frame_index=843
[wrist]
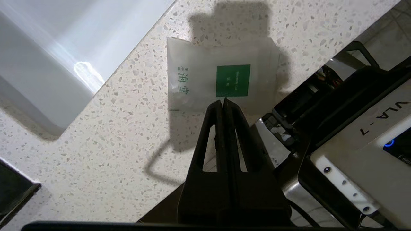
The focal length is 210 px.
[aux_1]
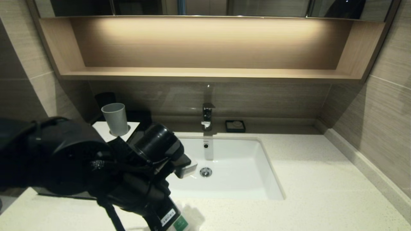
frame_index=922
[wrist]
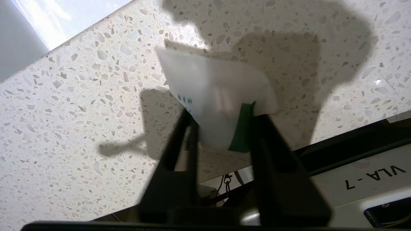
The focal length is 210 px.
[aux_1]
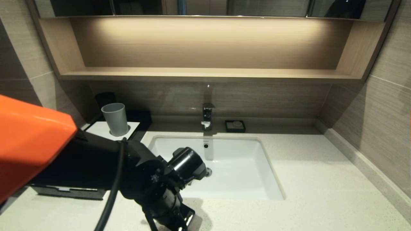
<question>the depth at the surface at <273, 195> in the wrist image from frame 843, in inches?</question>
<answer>2.9</answer>
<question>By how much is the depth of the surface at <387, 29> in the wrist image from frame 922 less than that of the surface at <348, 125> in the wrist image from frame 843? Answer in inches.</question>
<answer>7.1</answer>
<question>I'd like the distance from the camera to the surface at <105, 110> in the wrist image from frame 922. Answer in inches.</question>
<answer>5.4</answer>
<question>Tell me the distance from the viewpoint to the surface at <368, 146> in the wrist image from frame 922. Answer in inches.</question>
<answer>10.6</answer>
